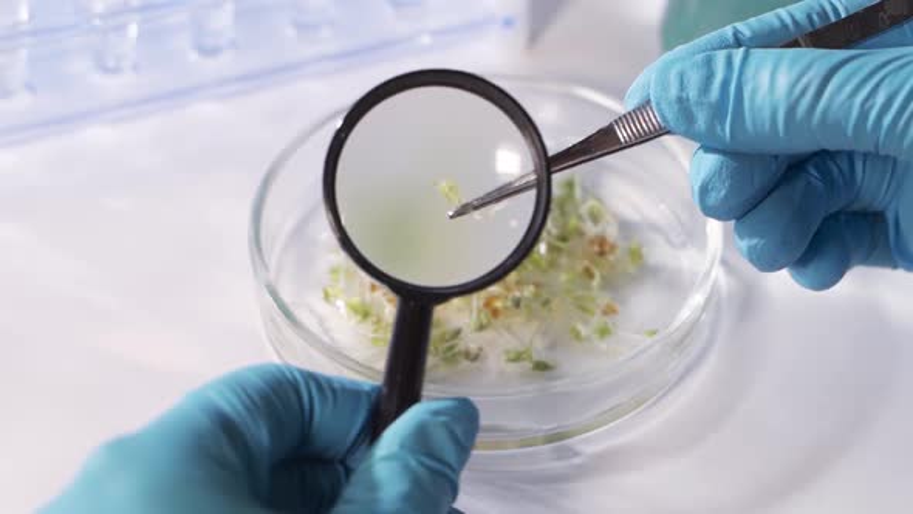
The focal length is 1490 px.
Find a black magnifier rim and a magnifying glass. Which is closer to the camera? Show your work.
Black magnifier rim: at (485, 95), depth ≈ 30.0 cm
Magnifying glass: at (417, 197), depth ≈ 33.4 cm
Compare the depths: 30.0 < 33.4
Closer to the camera: black magnifier rim
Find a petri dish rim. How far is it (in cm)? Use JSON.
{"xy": [517, 390], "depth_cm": 31.2}
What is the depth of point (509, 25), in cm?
39.3
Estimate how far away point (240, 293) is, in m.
0.345
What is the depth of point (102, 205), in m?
0.360
